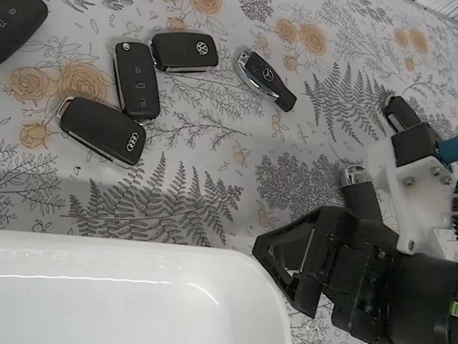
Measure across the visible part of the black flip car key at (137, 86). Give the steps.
Real size: about 6.6 cm
Edges: (130, 42), (143, 121)
Size in pixels = sqrt((143 - 130)^2 + (121 - 42)^2) = 80 px
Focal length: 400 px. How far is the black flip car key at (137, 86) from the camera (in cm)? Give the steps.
Depth = focal length * real size / size in pixels = 400 * 6.6 / 80 = 33.0 cm
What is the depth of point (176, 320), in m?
0.306
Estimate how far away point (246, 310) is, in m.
0.315
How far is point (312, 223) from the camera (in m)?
0.271
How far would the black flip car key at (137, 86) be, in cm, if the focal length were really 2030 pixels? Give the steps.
Depth = focal length * real size / size in pixels = 2030 * 6.6 / 80 = 167.5 cm
